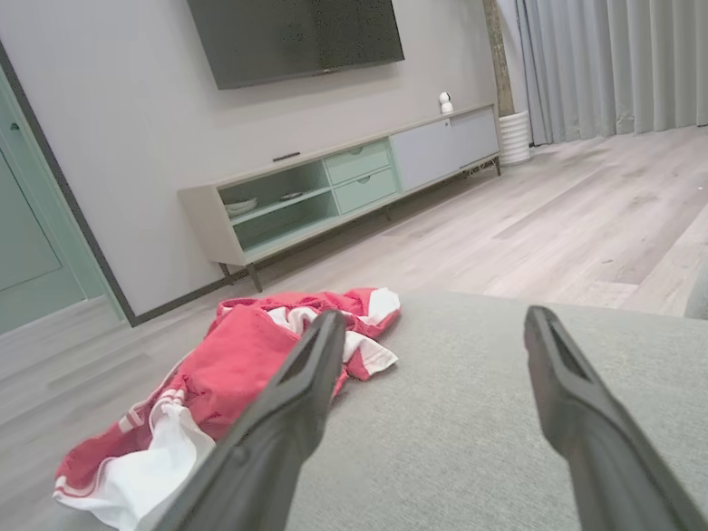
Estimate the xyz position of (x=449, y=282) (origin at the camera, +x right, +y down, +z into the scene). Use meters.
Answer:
(0.338, 0.059, 1.562)

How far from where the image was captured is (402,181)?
256.2 cm

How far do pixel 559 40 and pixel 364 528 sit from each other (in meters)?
4.20

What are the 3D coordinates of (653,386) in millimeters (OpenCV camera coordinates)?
(203, 83, 272)

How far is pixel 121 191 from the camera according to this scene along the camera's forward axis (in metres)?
2.11

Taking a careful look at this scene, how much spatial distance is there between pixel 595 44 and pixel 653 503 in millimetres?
4167

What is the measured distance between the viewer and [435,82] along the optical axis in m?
3.18

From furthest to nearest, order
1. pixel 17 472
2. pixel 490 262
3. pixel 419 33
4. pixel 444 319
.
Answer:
1. pixel 419 33
2. pixel 490 262
3. pixel 17 472
4. pixel 444 319

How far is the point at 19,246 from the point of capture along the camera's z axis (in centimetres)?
261.9

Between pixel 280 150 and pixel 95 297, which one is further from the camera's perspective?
pixel 95 297

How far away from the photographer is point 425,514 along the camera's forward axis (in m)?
0.25

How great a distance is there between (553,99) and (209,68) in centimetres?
287.1

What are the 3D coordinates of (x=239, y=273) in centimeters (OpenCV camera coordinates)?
(-57.7, 4.3, 242.5)

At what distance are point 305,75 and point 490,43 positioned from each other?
163.7 centimetres

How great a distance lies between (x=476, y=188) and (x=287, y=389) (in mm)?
3066

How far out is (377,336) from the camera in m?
0.49

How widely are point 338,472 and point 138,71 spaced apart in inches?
88.27

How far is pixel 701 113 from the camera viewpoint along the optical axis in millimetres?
2898

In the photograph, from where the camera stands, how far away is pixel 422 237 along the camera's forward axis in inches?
85.89

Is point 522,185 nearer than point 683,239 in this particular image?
No

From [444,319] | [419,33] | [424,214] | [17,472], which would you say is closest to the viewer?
[444,319]

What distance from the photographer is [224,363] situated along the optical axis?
0.40 meters

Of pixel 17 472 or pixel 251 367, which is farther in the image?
pixel 17 472
